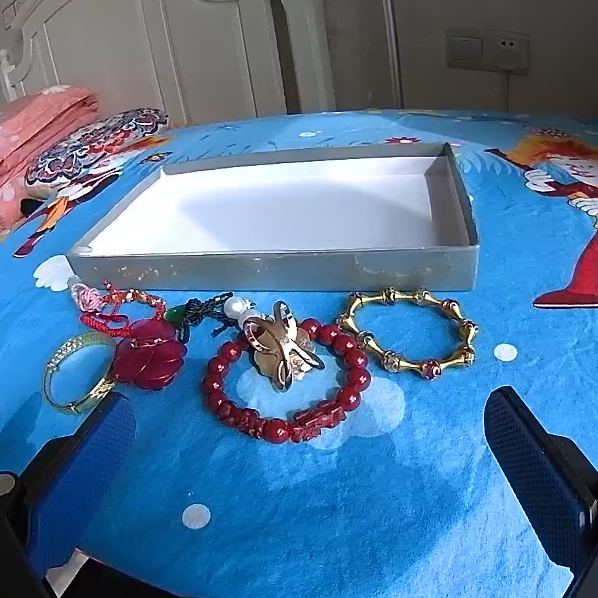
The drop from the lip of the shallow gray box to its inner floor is 0.03 m.
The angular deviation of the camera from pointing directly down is 51°.
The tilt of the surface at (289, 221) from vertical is 88°.
